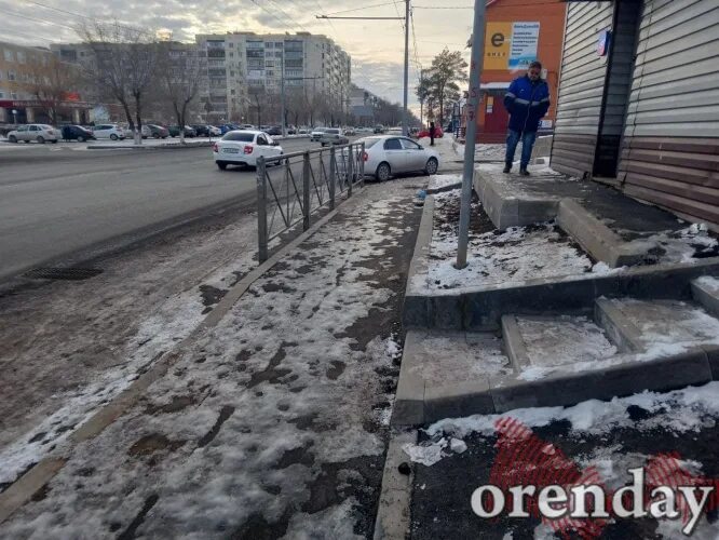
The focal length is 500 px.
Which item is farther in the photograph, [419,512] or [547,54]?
[547,54]

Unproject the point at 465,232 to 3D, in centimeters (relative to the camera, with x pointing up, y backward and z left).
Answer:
(35, -459, -99)

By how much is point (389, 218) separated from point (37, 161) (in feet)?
66.1

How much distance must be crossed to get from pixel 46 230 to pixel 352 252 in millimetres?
4983

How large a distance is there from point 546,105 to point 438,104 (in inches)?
2515

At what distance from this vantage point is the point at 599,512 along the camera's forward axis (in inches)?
81.0

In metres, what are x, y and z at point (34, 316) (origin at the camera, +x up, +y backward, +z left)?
(-0.43, -4.54, 2.98)

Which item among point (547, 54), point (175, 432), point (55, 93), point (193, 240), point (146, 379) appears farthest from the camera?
point (55, 93)

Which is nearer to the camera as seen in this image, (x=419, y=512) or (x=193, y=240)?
(x=419, y=512)

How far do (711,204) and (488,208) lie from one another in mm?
2857

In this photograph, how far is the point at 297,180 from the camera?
7949 mm

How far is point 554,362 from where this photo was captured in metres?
3.03

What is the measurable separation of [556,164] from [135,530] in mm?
9790

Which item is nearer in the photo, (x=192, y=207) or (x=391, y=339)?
(x=391, y=339)

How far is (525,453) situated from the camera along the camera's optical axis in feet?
8.05

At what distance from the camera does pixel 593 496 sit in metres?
2.14

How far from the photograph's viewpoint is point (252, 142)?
1844 centimetres

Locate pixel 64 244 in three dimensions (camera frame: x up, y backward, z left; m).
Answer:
(0.36, -7.05, 4.21)

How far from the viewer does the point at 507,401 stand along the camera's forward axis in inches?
109

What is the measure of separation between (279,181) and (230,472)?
16.6 feet

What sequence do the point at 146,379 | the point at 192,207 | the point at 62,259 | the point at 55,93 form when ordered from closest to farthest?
1. the point at 146,379
2. the point at 62,259
3. the point at 192,207
4. the point at 55,93

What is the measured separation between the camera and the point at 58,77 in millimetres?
62344

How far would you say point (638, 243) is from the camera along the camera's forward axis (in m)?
3.93
